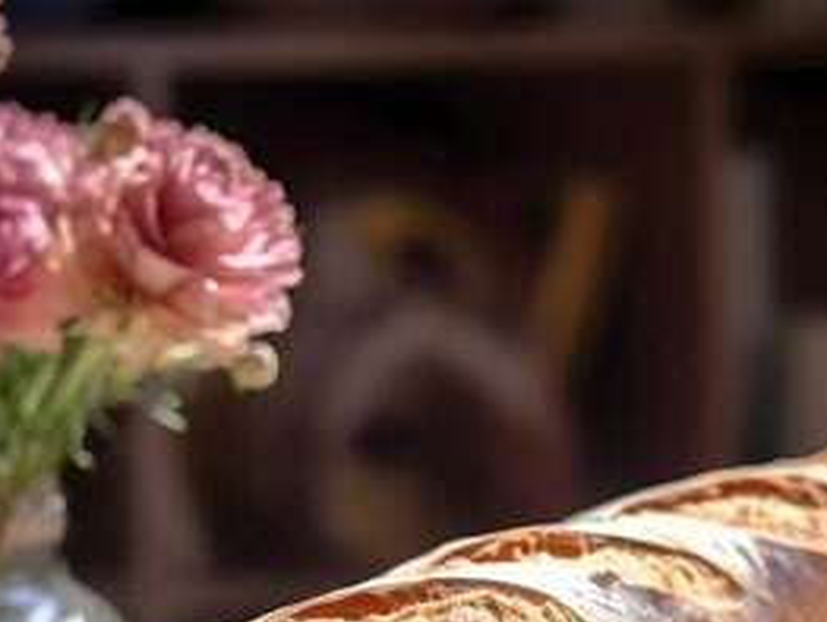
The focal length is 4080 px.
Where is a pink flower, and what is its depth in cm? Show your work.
Pixel: (184, 241)
Edge pixels: (115, 102), (241, 352)
Span in pixels = sqrt((241 - 115)^2 + (352 - 102)^2) = 280 px
Real span ≈ 8.9 cm
Distance = focal length * real span / span in pixels = 4080 * 8.9 / 280 = 129.7 cm
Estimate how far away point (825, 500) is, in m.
1.30
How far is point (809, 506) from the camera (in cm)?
129.6
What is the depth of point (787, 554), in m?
1.25
